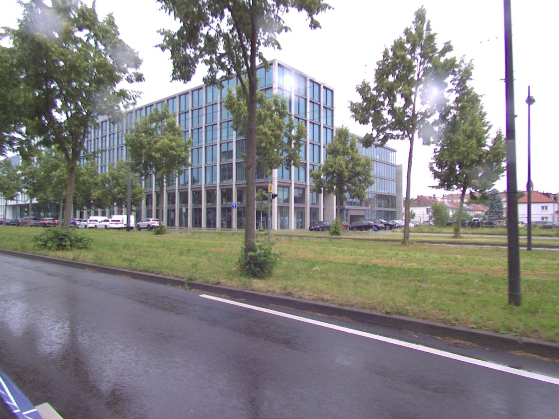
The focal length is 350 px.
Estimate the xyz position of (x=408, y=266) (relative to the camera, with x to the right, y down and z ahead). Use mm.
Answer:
(4011, 1724, 10873)

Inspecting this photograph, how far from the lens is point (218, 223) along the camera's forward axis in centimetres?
5801

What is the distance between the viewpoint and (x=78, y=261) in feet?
38.6

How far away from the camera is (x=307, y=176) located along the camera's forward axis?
5695 cm

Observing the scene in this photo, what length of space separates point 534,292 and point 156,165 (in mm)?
28699

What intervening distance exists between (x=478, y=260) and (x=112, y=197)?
53.6 meters

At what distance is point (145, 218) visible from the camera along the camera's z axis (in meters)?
76.5

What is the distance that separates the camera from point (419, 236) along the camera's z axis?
121 ft

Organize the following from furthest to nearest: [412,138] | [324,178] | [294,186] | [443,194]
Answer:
[294,186] > [324,178] > [443,194] > [412,138]

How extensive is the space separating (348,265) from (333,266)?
2.77 feet

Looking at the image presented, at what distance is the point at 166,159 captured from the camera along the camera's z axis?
1029 inches

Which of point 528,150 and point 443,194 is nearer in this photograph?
point 528,150

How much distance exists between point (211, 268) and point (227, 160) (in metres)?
48.9

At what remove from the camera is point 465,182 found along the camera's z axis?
24.7 m

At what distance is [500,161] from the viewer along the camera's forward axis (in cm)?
2340

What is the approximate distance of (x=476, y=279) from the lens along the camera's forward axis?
27.5ft

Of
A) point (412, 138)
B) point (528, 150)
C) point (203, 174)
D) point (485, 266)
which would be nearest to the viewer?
point (485, 266)

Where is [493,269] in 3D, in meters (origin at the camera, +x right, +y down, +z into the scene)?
(6.19, 1.69, 10.12)

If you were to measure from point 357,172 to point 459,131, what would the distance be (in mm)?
14863

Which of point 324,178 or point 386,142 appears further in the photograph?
point 324,178

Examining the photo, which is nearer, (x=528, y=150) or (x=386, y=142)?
(x=528, y=150)

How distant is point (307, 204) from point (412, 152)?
132 feet

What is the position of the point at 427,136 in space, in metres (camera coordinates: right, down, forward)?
(7.01, -3.37, 16.56)
